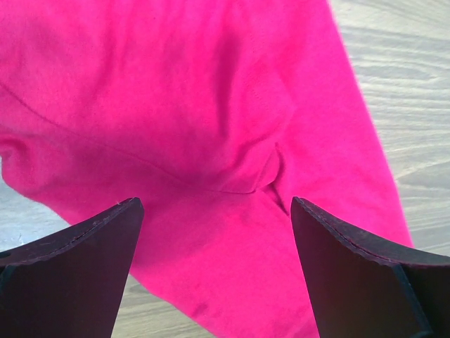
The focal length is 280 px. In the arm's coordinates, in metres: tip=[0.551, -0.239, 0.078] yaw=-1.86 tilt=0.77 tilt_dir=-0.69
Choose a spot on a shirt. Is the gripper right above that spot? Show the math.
Shirt: pixel (211, 105)
Where the gripper would land: (195, 183)
Error right in the picture ≈ 0.011 m
Error up in the picture ≈ 0.052 m
Picture right, in the arm's axes = (cos(yaw), sin(yaw)) = (cos(-1.86), sin(-1.86)) = (-0.285, -0.958)
Picture up, in the arm's axes = (-sin(yaw), cos(yaw)) = (0.958, -0.285)
Move = error right × picture right + error up × picture up = 0.011 × (-0.285, -0.958) + 0.052 × (0.958, -0.285) = (0.047, -0.025) m
Goal = tip + move = (0.551, -0.239) + (0.047, -0.025) = (0.598, -0.264) m
Distance to move = √(0.047² + (-0.025)²) = 0.053 m
Lined up (within 0.02 m)? 0.053 ≥ 0.02, so no
